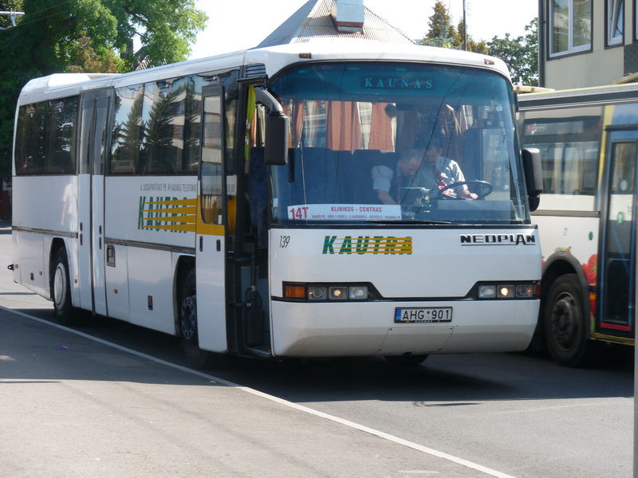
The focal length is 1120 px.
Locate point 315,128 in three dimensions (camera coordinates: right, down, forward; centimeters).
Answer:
(-3, -95, 959)

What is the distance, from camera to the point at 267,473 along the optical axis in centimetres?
664

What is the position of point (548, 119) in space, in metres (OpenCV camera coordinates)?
(2.59, -1.35, 12.62)

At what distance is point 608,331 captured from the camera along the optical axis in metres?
11.4

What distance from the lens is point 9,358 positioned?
1151 centimetres

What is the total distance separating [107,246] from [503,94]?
5781mm

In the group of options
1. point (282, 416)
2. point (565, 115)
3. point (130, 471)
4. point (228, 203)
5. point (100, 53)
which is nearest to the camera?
point (130, 471)

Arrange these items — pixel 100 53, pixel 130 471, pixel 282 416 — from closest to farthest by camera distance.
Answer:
pixel 130 471 < pixel 282 416 < pixel 100 53

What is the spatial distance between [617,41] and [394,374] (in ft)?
53.7

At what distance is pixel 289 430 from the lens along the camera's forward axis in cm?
804

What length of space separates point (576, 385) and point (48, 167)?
882 centimetres

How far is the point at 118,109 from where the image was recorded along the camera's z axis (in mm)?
13836

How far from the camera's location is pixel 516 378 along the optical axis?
11.3m

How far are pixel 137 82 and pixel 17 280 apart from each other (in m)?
5.85

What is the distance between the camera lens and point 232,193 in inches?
408

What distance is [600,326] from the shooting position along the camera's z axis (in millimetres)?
11461

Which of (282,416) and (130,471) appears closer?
(130,471)

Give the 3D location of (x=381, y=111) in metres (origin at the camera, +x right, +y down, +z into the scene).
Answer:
(0.55, -1.12, 9.80)

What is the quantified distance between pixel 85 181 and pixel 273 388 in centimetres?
549

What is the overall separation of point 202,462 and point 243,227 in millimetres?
3791

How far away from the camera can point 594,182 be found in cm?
1167

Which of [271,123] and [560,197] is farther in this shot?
[560,197]

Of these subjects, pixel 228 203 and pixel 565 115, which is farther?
pixel 565 115
